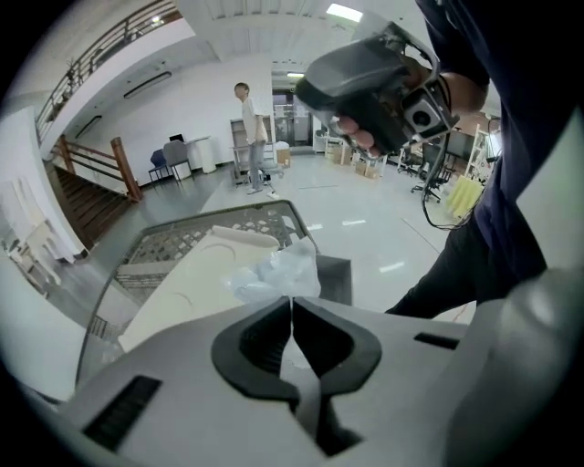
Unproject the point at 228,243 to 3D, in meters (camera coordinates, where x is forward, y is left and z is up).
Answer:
(0.223, 0.106, -0.021)

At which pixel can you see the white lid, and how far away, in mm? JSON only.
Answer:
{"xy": [196, 284], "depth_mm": 162}

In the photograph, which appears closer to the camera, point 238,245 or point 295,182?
point 238,245

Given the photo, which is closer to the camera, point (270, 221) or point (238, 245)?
point (238, 245)

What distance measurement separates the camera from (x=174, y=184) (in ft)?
7.33

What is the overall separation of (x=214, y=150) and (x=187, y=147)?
1.981 ft

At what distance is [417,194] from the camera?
2237mm

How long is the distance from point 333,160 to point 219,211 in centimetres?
402.1

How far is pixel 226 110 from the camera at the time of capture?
217.0 cm

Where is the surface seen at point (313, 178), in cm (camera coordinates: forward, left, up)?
(268.7, -46.5, 109.8)

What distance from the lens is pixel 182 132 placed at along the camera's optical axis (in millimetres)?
2112

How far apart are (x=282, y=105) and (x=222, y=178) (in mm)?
3685

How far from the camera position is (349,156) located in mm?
3464

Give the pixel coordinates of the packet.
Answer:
[273, 273]

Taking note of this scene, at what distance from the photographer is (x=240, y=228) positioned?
399 mm

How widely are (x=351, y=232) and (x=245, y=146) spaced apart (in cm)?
277.7

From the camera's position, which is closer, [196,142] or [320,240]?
[320,240]

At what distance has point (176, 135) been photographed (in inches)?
82.30

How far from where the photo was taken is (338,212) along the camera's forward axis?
5.638 feet
